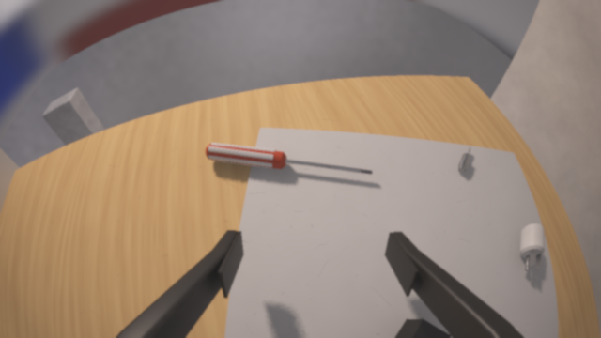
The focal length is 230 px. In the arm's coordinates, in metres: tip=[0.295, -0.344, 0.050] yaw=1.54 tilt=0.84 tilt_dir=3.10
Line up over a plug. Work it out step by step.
Plug: pixel (464, 161)
Where the gripper would land, going straight down: (312, 257)
Gap right in the image ≈ 0.159 m
Gap up in the image ≈ 0.083 m
Image right, in the arm's axes = (cos(yaw), sin(yaw)) = (cos(1.54), sin(1.54)) = (0.031, 1.000)
Image up, in the arm's axes = (-sin(yaw), cos(yaw)) = (-1.000, 0.031)
Move = gap right * image right + gap up * image up = 0.159 * (0.031, 1.000) + 0.083 * (-1.000, 0.031) = (-0.078, 0.162) m
Goal = tip + move = (0.295, -0.344) + (-0.078, 0.162) = (0.217, -0.182) m
Distance to move = sqrt((-0.078)^2 + 0.162^2) = 0.180 m
Lined up already (within 0.02 m)? 0.180 >= 0.02, so no
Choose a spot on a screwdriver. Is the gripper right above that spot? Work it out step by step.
Screwdriver: pixel (264, 158)
Where the gripper would land, going straight down: (312, 257)
Gap right in the image ≈ -0.040 m
Gap up in the image ≈ 0.076 m
Image right, in the arm's axes = (cos(yaw), sin(yaw)) = (cos(1.54), sin(1.54)) = (0.031, 1.000)
Image up, in the arm's axes = (-sin(yaw), cos(yaw)) = (-1.000, 0.031)
Move = gap right * image right + gap up * image up = -0.040 * (0.031, 1.000) + 0.076 * (-1.000, 0.031) = (-0.077, -0.038) m
Goal = tip + move = (0.295, -0.344) + (-0.077, -0.038) = (0.218, -0.382) m
Distance to move = sqrt((-0.077)^2 + (-0.038)^2) = 0.086 m
Lined up (within 0.02 m)? 0.086 >= 0.02, so no
